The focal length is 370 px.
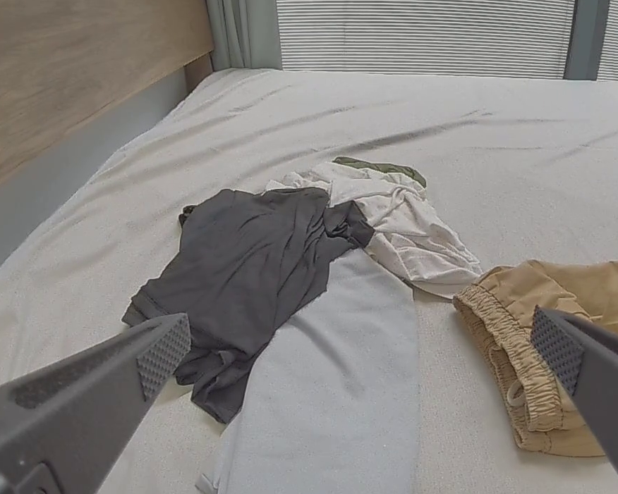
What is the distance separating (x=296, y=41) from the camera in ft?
4.415

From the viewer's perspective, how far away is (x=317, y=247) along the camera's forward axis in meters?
0.476

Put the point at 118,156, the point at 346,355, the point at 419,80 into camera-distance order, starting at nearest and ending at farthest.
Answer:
the point at 346,355, the point at 118,156, the point at 419,80

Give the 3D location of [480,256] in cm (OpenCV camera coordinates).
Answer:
(24.0, 2.2, 49.6)

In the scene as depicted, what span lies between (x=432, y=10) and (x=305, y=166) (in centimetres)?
107.3

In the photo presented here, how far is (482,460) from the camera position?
0.981 ft

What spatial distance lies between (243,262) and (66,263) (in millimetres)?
275

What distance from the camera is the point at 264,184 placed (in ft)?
2.110

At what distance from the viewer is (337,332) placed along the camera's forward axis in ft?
1.310

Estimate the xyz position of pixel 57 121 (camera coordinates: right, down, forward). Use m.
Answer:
(-0.481, -0.204, 0.597)

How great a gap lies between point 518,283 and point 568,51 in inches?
61.36

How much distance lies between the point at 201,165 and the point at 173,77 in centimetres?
65.5

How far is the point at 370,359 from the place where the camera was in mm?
383

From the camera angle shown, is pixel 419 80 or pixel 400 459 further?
pixel 419 80

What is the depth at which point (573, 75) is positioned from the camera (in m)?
1.257

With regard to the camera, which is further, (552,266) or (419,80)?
(419,80)

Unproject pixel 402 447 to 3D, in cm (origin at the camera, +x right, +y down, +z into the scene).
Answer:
(7.5, 17.9, 31.0)

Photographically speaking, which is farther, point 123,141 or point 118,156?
point 123,141

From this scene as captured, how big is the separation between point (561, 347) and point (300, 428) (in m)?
0.278

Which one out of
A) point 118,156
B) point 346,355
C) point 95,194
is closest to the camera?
point 346,355

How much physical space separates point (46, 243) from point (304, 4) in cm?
127.1

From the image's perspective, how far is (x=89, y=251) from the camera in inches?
20.59

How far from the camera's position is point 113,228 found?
56.4cm
